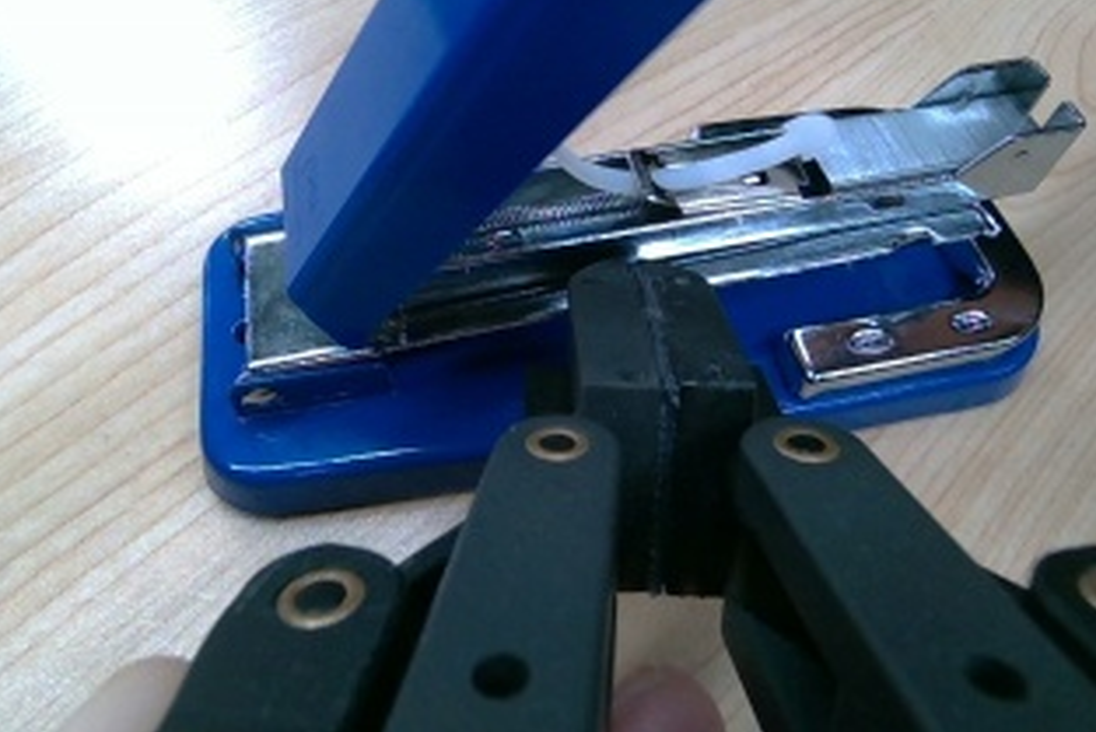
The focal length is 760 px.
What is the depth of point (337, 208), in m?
0.080
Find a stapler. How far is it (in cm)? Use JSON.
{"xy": [383, 341], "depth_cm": 10.5}
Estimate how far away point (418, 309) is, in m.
0.105
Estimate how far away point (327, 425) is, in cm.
10.5
